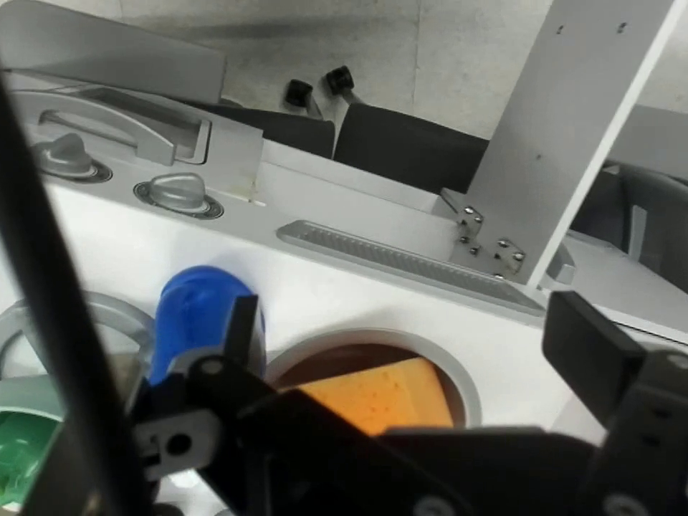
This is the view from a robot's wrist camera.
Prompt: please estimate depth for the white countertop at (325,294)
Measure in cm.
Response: Looks like 32.3 cm.

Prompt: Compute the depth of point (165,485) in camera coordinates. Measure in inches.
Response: Looks like 14.7 in.

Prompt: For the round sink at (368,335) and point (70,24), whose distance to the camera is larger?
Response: Point (70,24), I'd say.

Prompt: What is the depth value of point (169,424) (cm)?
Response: I'd say 10.8 cm.

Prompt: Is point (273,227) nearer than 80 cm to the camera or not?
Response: Yes.

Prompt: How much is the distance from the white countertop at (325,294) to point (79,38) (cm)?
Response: Straight line: 34.8 cm.

